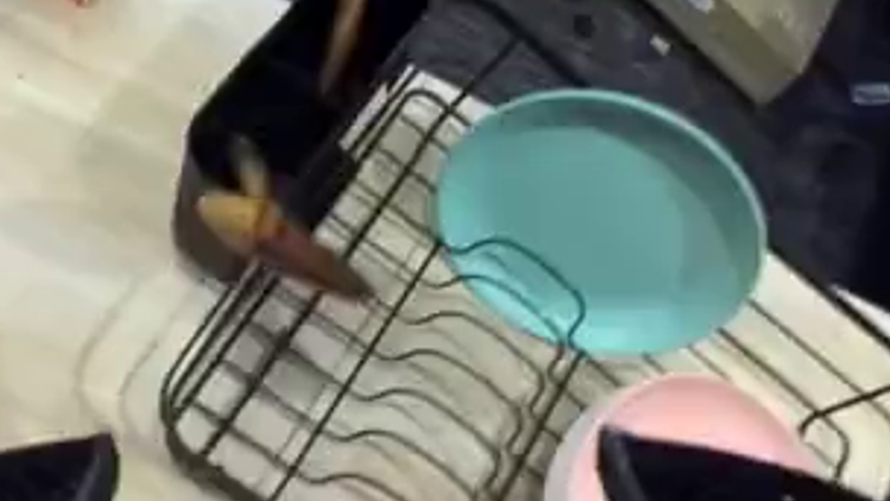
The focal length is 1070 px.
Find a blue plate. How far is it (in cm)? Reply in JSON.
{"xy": [598, 197], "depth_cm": 57.7}
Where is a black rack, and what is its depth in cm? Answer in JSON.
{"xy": [370, 414], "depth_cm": 59.5}
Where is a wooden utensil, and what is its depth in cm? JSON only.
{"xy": [247, 215], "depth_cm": 36.6}
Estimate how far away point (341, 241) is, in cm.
60.9
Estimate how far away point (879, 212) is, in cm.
197.1
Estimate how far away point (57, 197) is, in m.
0.57
